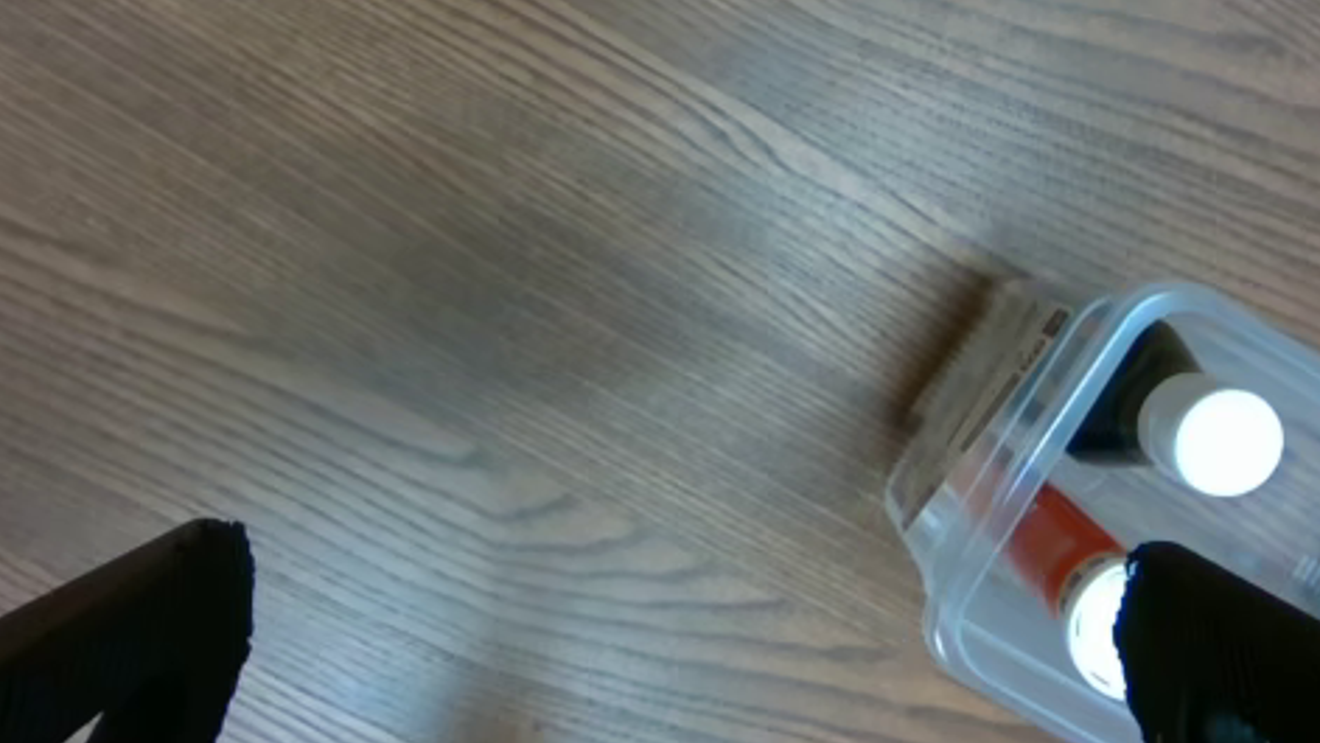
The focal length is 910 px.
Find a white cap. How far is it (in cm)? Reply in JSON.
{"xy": [1212, 427], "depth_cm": 23.8}
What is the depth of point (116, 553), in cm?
34.1
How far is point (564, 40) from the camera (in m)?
0.329
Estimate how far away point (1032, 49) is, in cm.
33.9
